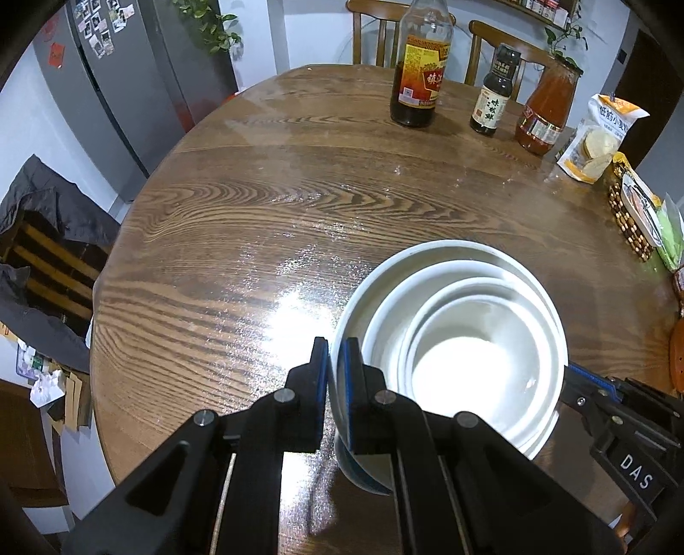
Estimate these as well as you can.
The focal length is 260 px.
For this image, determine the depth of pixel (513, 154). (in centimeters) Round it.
Somewhere near 31 centimeters.
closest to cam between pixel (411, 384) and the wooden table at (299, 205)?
Pixel (411, 384) sits closer.
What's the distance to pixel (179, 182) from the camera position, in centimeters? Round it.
About 28 centimeters from the camera.
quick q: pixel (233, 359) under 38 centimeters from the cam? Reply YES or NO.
YES
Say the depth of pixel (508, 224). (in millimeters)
About 248 millimeters from the camera.
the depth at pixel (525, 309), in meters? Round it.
0.12 meters.
